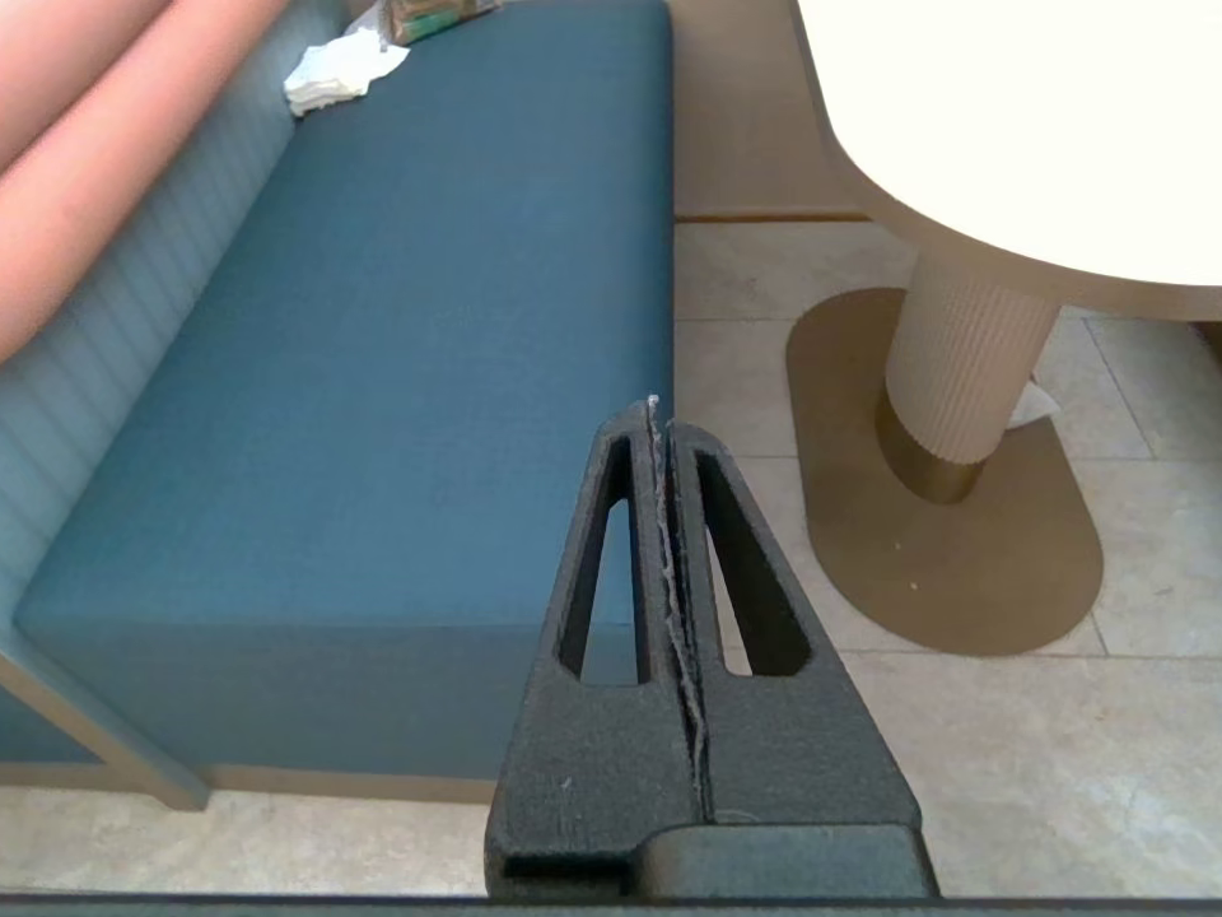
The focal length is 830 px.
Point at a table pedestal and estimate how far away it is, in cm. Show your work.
Pixel: (951, 530)
Opposite edges: (911, 289), (974, 653)
Size in the image = √((974 - 911)² + (653 - 289)²) = 369 px
Physical size ≈ 48.0 cm
Distance = focal length × physical size / size in the image = 830 × 48.0 / 369 = 108.0 cm
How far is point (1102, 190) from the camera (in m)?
0.410
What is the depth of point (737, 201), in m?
1.667
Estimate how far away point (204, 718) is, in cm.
71.9
